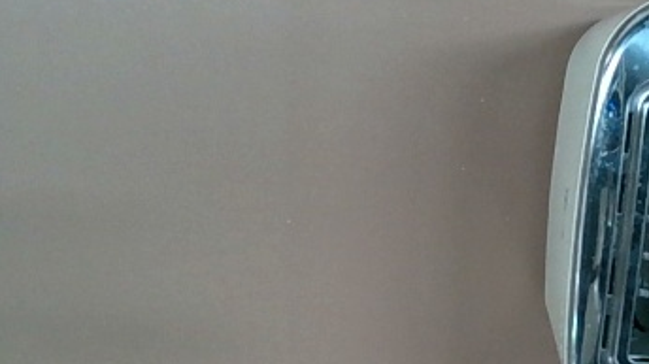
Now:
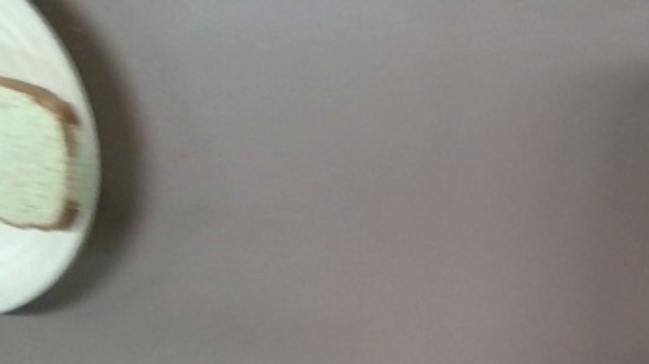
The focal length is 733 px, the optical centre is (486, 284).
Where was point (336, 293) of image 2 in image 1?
[193, 275]
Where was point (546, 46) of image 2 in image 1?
[398, 25]
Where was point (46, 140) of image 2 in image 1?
out of view
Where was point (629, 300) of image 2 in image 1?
[487, 275]
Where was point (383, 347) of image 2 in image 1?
[244, 329]
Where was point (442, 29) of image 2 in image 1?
[294, 6]
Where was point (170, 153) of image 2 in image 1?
[4, 130]
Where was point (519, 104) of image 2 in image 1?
[374, 83]
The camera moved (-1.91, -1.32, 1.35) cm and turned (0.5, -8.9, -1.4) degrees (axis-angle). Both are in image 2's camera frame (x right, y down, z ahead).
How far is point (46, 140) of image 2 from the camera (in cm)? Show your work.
Same point in image 1: out of view, so can't triangulate
Depth by eye ≈ 54.5 cm
